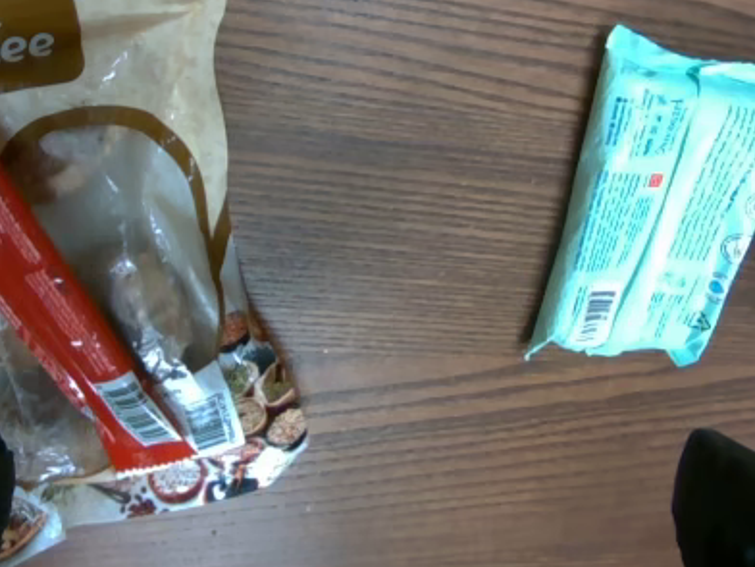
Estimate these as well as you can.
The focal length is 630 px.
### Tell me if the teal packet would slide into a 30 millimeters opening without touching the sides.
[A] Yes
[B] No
[B] No

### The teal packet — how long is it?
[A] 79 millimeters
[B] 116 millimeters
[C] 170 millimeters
[B] 116 millimeters

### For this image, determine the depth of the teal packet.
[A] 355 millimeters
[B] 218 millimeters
[B] 218 millimeters

